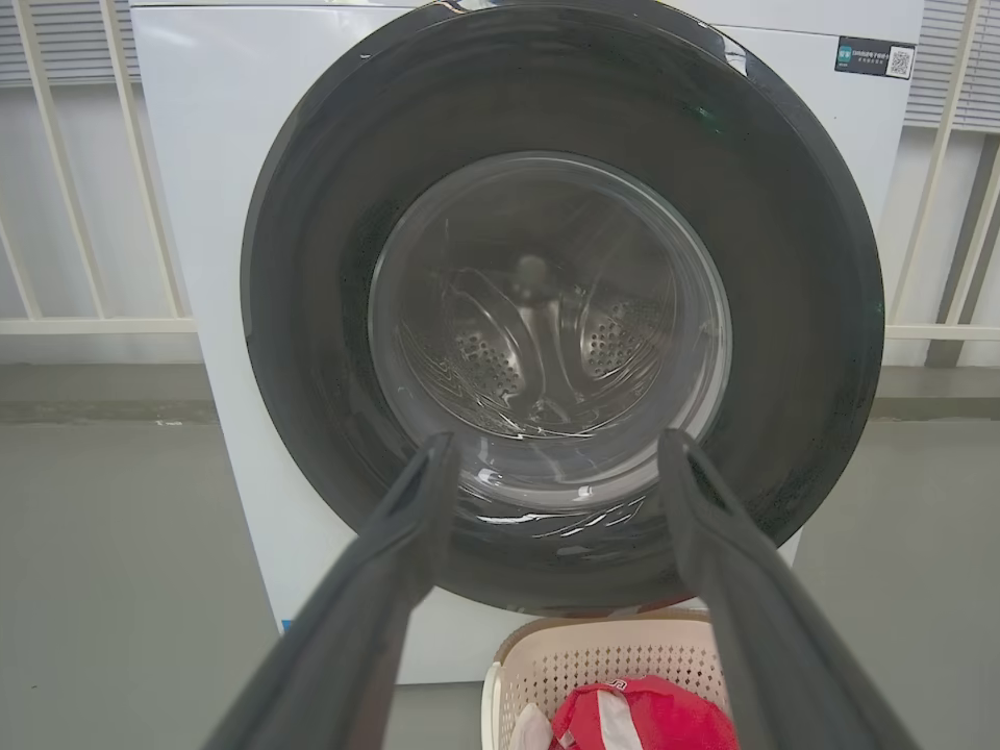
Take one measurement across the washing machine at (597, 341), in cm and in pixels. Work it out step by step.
True size ≈ 55.0 cm
Opposite edges: (200, 341), (881, 341)
Size in the image = 881 − 200 = 681 px
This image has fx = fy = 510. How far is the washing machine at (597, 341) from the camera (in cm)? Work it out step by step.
Distance from the camera = focal length × true size ÷ size in the image = 510 × 55.0 ÷ 681 = 41.2 cm
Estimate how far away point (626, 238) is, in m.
0.432
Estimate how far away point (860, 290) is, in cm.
36.1
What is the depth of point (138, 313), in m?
1.176
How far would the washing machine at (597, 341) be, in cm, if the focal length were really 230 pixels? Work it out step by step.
Distance from the camera = focal length × true size ÷ size in the image = 230 × 55.0 ÷ 681 = 18.6 cm
